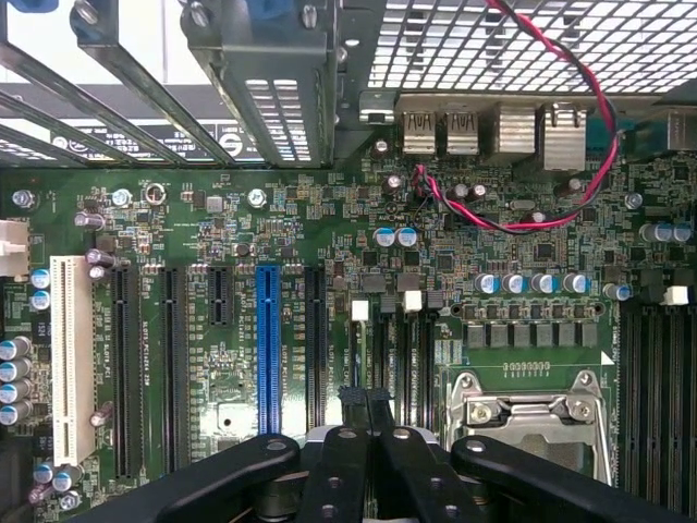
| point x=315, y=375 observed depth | 7.4 inches |
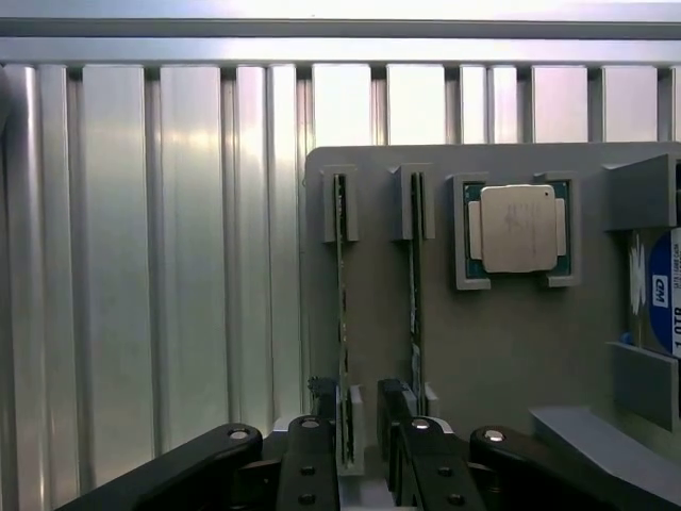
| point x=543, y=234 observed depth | 8.1 inches |
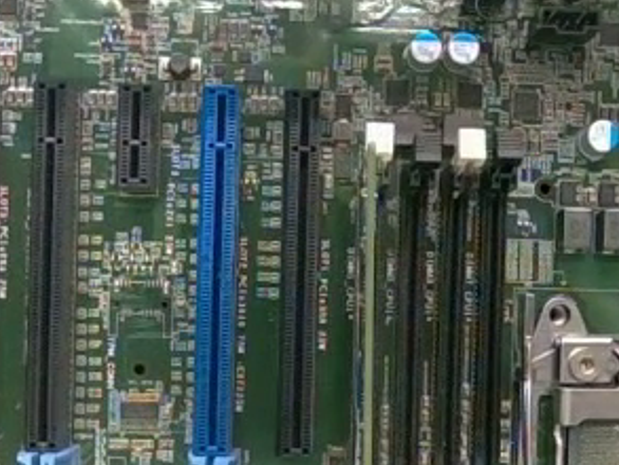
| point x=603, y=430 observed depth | 8.1 inches |
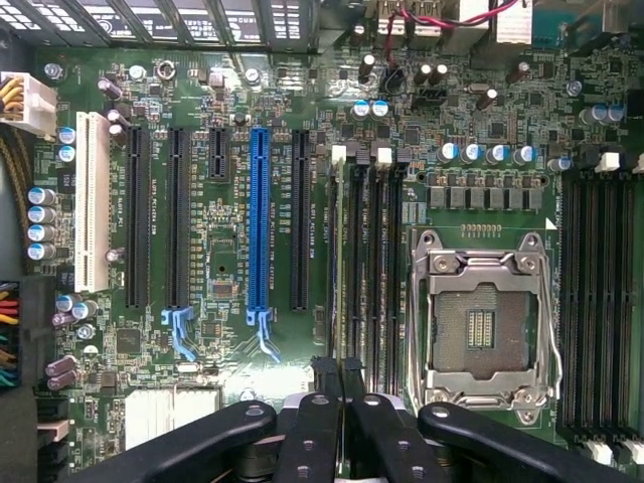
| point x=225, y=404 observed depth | 8.0 inches |
